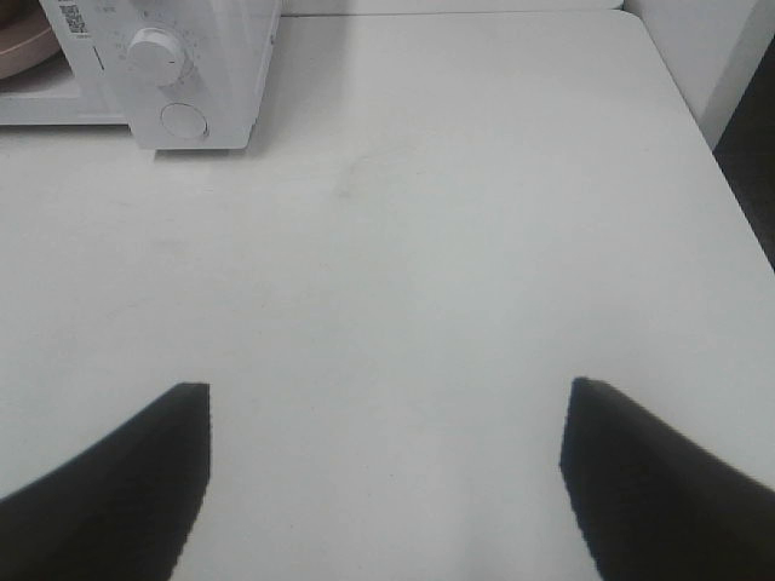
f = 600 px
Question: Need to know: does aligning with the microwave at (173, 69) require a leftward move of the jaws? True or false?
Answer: True.

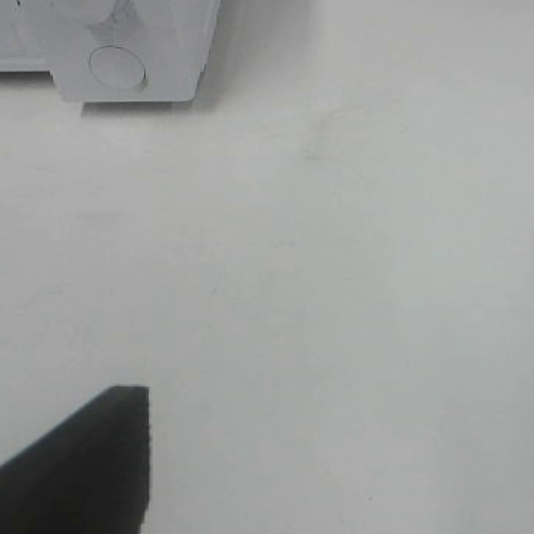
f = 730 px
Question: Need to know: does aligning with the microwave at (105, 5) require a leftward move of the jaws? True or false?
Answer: True.

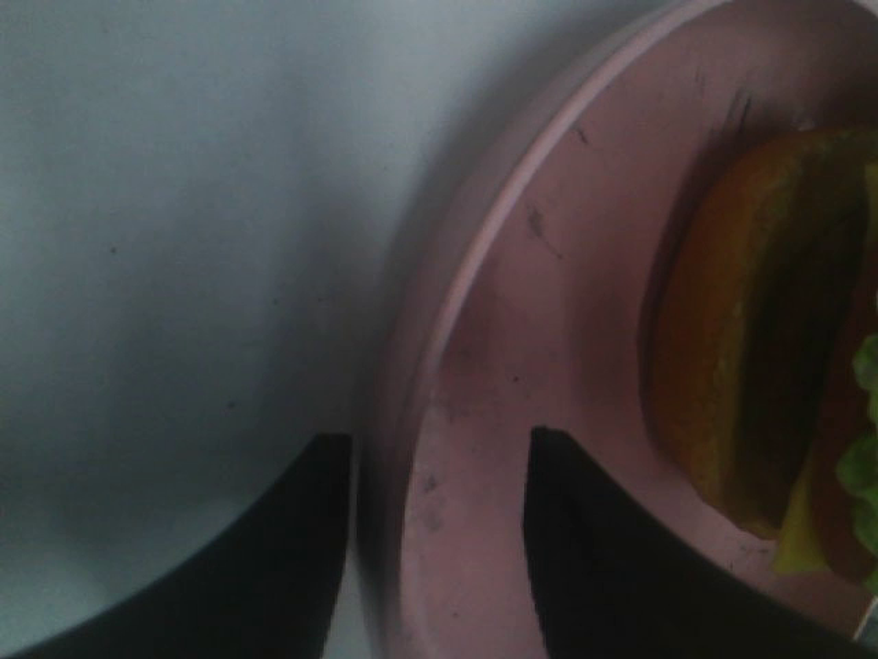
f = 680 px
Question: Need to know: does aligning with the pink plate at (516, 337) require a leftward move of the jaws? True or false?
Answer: False.

